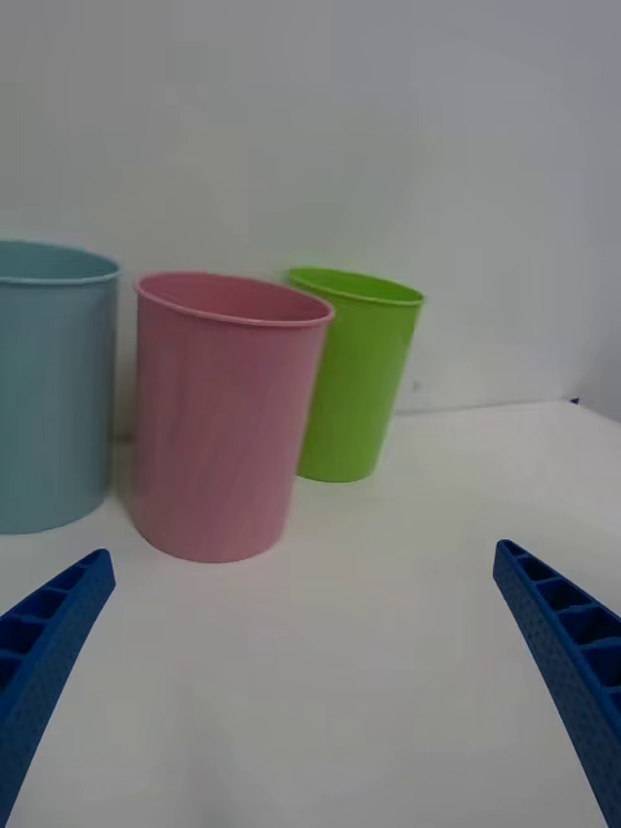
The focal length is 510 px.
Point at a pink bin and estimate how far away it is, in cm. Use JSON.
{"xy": [223, 410], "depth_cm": 38.2}
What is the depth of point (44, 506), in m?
0.436
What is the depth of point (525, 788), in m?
0.299
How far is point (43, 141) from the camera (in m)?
0.447
